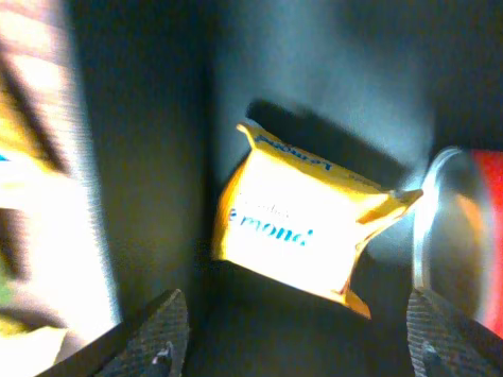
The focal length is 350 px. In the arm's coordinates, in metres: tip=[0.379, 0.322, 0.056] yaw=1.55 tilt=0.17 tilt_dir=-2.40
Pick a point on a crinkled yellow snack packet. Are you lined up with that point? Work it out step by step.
Crinkled yellow snack packet: pixel (304, 211)
Where the gripper would land: (303, 258)
Gap right in the image: about 0.000 m
Gap up in the image: about 0.017 m
Image right, in the arm's axes = (cos(yaw), sin(yaw)) = (cos(1.55), sin(1.55)) = (0.021, 1.000)
Image up, in the arm's axes = (-sin(yaw), cos(yaw)) = (-1.000, 0.021)
Move = gap right * image right + gap up * image up = 0.000 * (0.021, 1.000) + 0.017 * (-1.000, 0.021) = (-0.017, 0.000) m
Target = tip + move = (0.379, 0.322) + (-0.017, 0.000) = (0.362, 0.322) m
Length of the move = sqrt((-0.017)^2 + 0.000^2) = 0.017 m
Lined up (within 0.02 m)? 0.017 < 0.02, so yes
